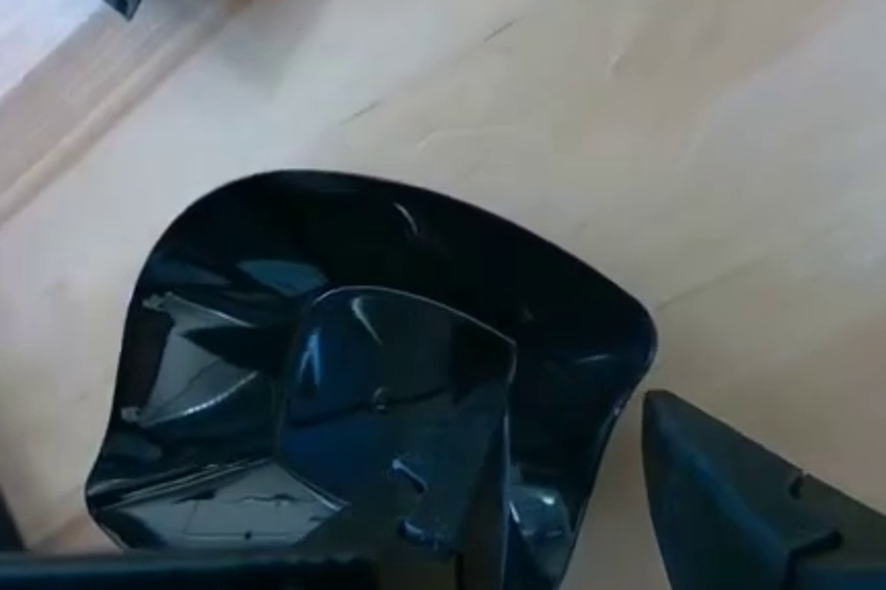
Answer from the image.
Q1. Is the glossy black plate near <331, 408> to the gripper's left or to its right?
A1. Hmm, left.

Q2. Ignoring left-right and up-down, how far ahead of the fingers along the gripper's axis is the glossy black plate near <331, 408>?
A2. Close to 0.8 cm.

